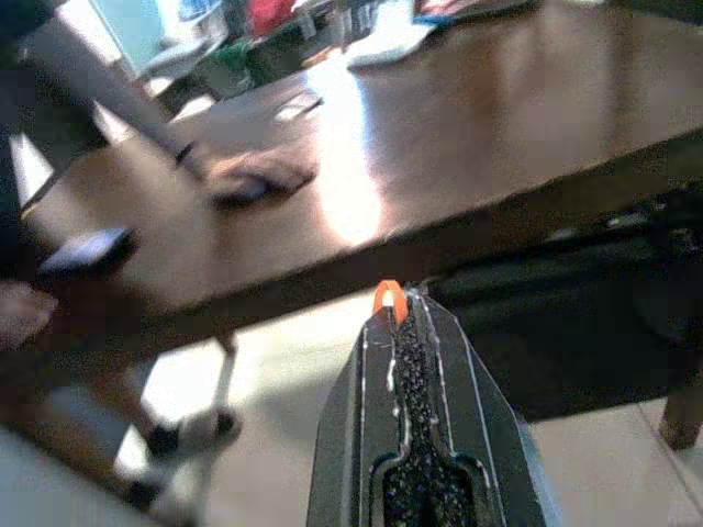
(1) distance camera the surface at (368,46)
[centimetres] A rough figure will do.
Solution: ~84 centimetres.
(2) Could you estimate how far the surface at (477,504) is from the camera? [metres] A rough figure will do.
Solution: ~0.06 metres.
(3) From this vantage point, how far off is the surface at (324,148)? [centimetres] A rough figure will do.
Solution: ~62 centimetres.
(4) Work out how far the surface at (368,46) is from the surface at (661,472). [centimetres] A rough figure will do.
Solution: ~98 centimetres.
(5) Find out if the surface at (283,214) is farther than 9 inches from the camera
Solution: Yes.
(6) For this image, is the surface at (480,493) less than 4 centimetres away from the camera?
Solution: No.
